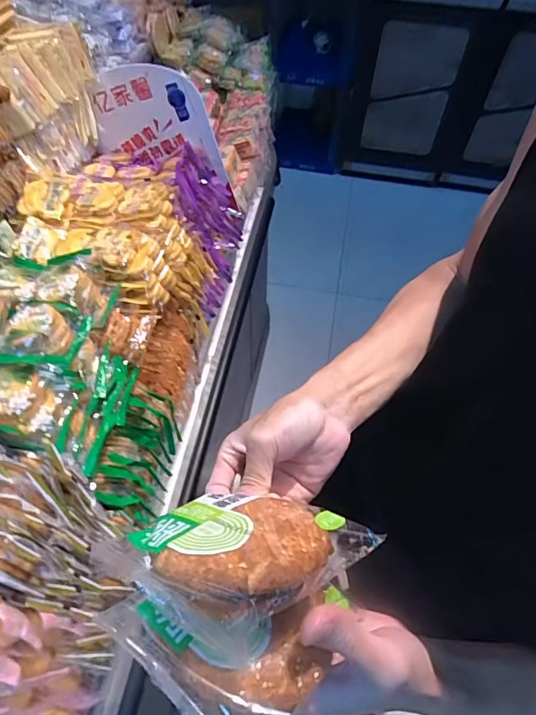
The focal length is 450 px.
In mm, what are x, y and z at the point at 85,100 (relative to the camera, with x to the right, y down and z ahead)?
(-278, -390, 702)

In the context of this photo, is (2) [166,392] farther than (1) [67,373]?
Yes

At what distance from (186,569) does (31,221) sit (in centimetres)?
51.5

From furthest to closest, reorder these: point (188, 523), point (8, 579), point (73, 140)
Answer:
1. point (73, 140)
2. point (8, 579)
3. point (188, 523)

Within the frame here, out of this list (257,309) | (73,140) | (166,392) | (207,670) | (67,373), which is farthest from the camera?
(257,309)

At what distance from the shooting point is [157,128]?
2.463ft

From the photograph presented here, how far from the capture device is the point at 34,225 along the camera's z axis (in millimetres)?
568

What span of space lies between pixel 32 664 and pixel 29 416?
22.7 centimetres

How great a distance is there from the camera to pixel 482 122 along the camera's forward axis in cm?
191.2

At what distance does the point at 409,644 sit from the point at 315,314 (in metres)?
1.993

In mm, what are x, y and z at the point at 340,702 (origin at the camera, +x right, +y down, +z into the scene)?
(40, 192, 244)

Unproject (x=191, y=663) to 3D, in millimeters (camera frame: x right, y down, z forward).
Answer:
(-38, 152, 218)

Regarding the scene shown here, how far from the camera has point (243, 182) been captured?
2.781ft

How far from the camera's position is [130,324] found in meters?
0.516

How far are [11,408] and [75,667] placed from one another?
26.5 cm

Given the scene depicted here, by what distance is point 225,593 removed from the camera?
0.205 m

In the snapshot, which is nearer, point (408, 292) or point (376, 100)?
point (408, 292)

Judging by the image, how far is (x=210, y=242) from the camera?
73.5 cm

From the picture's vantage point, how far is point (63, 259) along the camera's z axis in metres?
0.518

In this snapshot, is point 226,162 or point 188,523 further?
point 226,162

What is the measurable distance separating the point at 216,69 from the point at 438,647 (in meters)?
1.053

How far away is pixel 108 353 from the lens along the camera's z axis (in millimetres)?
507

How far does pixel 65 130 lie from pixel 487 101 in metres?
1.784
